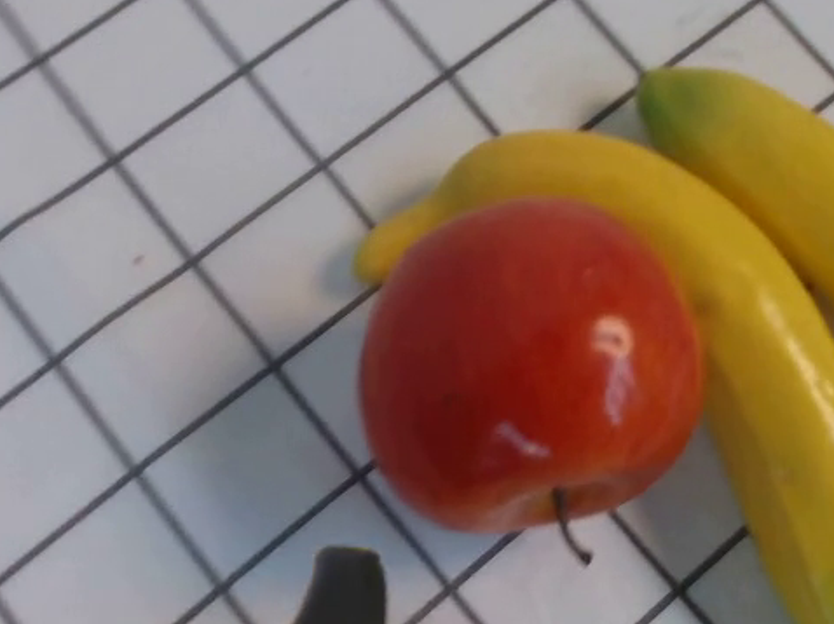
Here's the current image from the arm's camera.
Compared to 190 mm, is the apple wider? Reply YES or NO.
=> NO
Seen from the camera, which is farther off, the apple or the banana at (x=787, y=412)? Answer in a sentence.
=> The banana is more distant.
